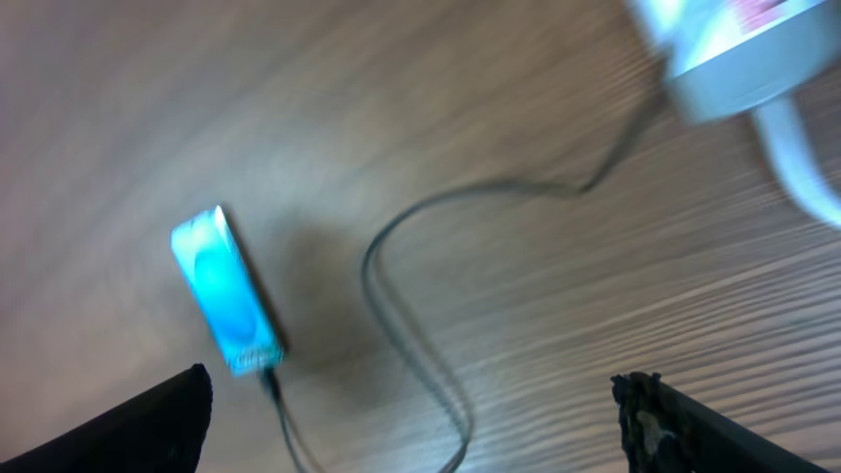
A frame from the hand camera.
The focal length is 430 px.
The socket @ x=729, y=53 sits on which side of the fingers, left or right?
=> right
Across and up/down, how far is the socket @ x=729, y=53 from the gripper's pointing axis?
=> right 16.0 cm and up 6.6 cm
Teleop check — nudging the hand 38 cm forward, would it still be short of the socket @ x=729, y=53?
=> no
